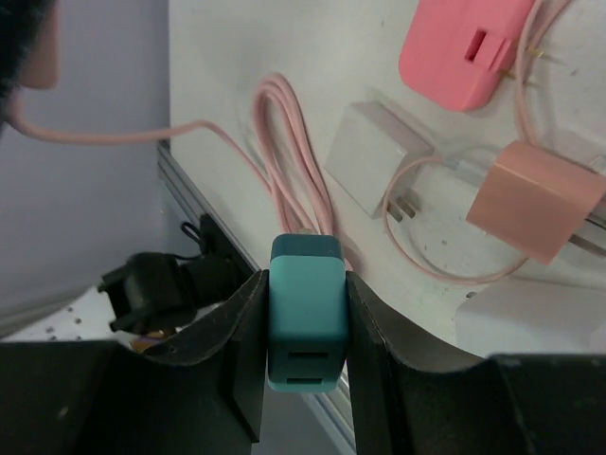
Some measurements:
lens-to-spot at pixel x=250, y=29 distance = 0.351 metres
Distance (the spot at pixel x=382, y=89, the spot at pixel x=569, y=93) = 0.112 metres
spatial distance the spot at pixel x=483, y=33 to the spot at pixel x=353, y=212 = 0.152 metres
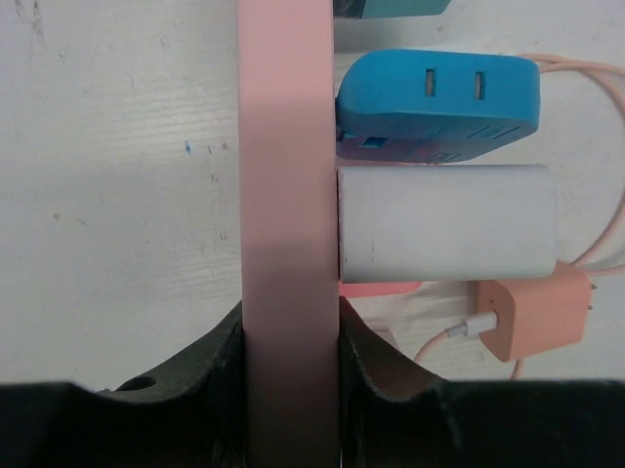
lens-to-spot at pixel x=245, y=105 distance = 0.100 metres
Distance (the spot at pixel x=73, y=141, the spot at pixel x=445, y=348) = 0.226 metres
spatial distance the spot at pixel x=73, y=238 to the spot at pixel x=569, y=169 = 0.261 metres
